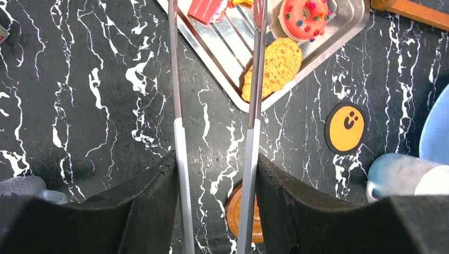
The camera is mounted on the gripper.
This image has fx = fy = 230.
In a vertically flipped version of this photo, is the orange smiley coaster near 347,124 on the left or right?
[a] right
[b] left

a

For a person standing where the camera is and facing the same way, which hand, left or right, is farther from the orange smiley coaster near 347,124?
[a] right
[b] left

b

